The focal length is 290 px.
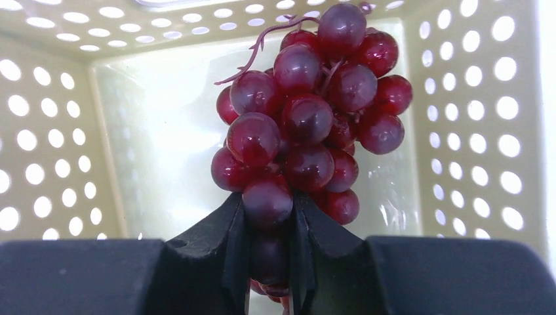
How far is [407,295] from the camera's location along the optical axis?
0.030 m

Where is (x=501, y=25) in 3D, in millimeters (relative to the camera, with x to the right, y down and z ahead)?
(84, -49, 105)

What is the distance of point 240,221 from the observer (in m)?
0.094

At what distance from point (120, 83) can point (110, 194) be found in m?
0.070

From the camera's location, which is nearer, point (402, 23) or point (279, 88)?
point (279, 88)

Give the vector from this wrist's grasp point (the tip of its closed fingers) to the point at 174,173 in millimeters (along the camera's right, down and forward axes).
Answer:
(-61, -8, 29)

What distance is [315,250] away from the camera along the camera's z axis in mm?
65

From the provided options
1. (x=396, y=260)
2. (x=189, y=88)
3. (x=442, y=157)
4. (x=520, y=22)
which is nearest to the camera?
(x=396, y=260)

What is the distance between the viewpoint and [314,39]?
0.406 ft

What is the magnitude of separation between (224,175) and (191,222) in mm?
82

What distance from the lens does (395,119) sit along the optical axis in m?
0.130

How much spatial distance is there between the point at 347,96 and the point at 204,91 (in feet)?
0.304

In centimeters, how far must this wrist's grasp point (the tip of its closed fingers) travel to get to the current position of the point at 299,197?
3.4

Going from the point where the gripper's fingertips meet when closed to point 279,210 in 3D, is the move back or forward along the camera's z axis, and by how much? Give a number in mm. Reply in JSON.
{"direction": "back", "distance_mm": 46}

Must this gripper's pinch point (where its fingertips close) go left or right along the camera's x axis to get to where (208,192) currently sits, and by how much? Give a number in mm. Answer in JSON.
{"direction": "left", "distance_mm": 40}

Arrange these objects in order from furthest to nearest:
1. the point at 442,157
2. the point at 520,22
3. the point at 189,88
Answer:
the point at 189,88
the point at 442,157
the point at 520,22

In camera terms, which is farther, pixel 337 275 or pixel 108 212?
pixel 108 212

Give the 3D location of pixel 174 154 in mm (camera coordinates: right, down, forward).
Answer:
(-63, -2, 177)

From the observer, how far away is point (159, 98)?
17.2cm

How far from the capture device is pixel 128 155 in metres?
0.176

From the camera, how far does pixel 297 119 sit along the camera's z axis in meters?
0.109

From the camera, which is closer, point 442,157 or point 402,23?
point 442,157

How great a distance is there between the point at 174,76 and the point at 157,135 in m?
0.037

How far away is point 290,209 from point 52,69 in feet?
0.479

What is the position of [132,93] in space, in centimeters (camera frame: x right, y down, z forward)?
(-8.7, -3.8, 17.1)

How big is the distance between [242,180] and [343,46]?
70mm

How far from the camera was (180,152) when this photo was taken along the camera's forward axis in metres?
0.177
